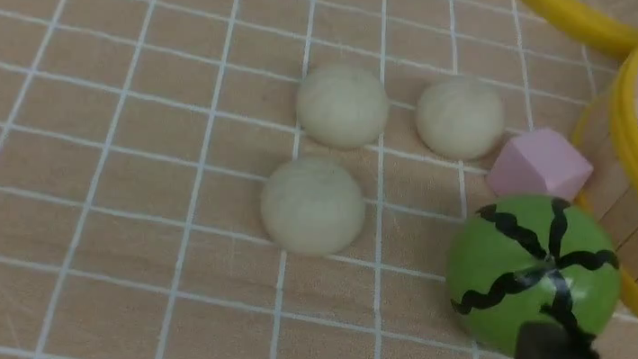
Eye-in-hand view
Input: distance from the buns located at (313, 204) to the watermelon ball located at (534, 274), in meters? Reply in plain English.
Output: About 0.102 metres apart.
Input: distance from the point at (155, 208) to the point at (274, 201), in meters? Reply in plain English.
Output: About 0.059 metres apart.
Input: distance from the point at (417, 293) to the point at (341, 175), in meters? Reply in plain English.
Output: About 0.069 metres apart.
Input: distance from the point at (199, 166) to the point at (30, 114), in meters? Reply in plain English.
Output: About 0.088 metres apart.
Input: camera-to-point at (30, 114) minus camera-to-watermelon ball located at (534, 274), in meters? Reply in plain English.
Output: Roughly 0.067 metres farther from the camera.
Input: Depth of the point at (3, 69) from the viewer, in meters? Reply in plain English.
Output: Looks like 0.420 metres.
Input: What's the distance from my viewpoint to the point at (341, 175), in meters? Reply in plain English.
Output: 0.390 metres or so.
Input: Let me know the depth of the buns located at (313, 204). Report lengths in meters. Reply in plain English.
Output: Around 0.374 metres.
